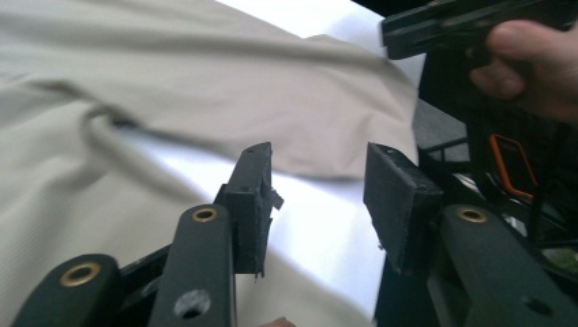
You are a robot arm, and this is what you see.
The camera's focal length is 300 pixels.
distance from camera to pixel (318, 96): 0.224 m
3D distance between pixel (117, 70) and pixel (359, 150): 0.164 m
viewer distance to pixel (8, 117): 0.147 m
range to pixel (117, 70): 0.183 m
